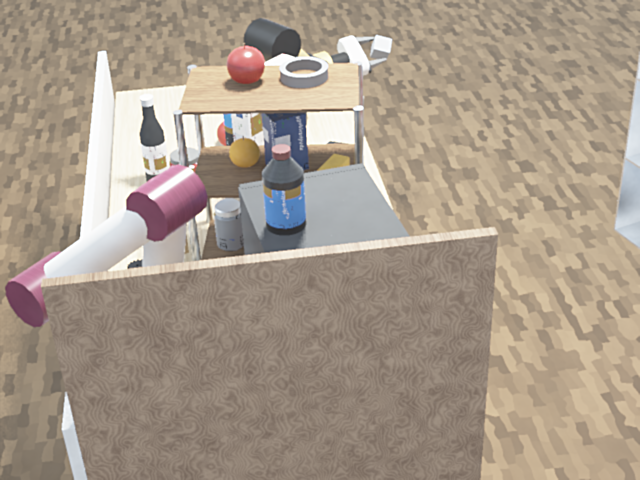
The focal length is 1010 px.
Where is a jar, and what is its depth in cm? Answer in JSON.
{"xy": [228, 224], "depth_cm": 215.3}
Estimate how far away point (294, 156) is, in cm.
207.5
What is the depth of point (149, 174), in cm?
243.0
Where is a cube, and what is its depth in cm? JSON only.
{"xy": [380, 47], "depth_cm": 283.0}
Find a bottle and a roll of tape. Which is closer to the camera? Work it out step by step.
Bottle: at (284, 193), depth ≈ 166.2 cm
Roll of tape: at (306, 78), depth ≈ 198.6 cm
Depths: 166.2 < 198.6
Closer to the camera: bottle
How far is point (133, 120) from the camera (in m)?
2.758
